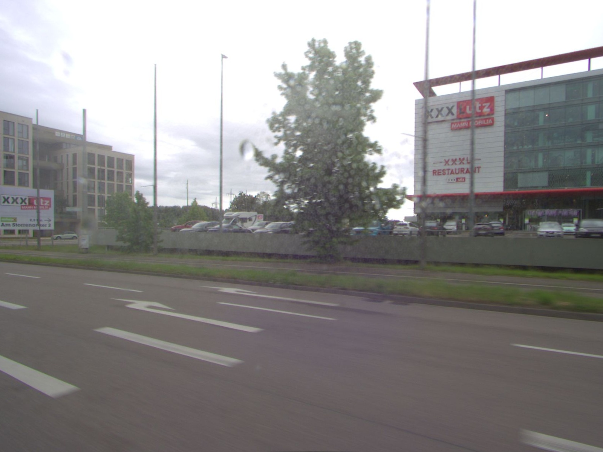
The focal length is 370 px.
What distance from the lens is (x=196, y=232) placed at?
2884 cm

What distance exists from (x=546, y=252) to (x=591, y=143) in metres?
55.2

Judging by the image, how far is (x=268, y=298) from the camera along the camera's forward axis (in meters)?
9.09

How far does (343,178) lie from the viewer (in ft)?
52.3

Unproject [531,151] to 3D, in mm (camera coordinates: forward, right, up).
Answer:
(61865, 39039, 12209)

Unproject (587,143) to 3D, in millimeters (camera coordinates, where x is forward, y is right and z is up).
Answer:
(57688, 45411, 12584)

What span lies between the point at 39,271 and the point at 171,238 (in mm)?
14840

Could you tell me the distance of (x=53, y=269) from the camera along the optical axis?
16.5 meters

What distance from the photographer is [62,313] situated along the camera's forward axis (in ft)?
23.6

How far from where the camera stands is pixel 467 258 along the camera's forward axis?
726 inches

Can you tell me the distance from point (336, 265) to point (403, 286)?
6.20 metres

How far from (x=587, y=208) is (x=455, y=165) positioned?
70.7 ft

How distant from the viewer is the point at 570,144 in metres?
58.9

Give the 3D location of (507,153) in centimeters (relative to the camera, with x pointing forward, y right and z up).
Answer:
(6380, 3602, 1219)

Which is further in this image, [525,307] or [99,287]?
[99,287]

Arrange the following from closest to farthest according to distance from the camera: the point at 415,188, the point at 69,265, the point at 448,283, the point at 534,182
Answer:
the point at 448,283, the point at 69,265, the point at 534,182, the point at 415,188

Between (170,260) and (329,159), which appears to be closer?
(329,159)

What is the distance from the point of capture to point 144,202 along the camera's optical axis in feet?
84.1

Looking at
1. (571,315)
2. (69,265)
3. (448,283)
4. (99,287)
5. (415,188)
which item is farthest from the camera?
(415,188)

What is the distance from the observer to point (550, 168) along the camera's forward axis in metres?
60.3

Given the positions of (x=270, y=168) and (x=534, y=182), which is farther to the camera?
(x=534, y=182)

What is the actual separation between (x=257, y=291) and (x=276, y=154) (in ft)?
22.5

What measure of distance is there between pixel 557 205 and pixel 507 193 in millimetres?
9215
